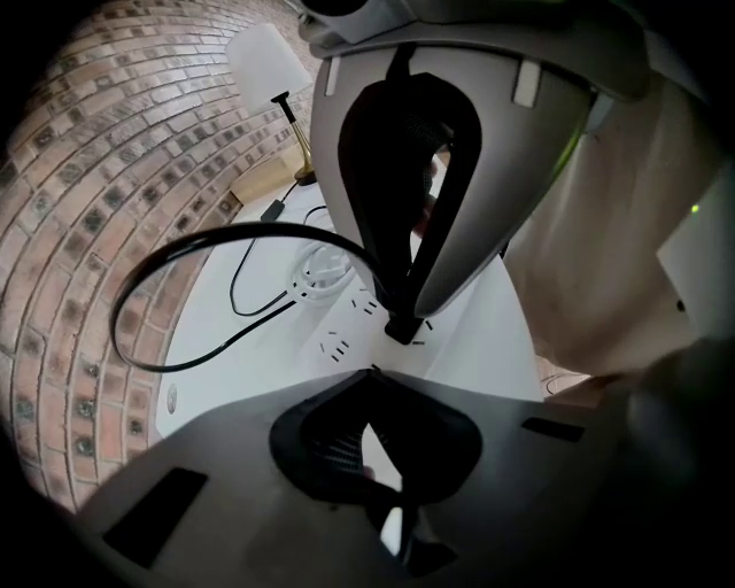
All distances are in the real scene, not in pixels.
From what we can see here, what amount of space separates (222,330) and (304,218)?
0.752 ft

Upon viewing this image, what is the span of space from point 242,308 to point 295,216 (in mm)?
194

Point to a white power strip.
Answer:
(341,337)

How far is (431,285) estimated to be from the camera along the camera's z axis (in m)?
0.07

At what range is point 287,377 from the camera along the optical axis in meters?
0.15

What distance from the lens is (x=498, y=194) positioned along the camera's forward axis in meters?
0.04

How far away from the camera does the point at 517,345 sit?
110 mm

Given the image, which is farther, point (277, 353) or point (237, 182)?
point (237, 182)

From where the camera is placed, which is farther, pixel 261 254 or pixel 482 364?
pixel 261 254

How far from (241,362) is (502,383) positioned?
0.26 meters

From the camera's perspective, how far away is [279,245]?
0.886ft

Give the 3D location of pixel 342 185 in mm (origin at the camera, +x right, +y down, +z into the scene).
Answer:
(-11, -43, 67)

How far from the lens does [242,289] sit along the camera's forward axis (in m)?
0.24

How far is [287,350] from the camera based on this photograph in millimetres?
165

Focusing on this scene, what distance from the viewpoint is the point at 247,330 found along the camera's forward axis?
196 mm

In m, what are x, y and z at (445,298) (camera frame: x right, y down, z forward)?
(0.033, 0.005, 0.071)

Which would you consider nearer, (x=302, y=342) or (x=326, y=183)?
(x=326, y=183)

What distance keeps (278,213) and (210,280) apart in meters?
0.21
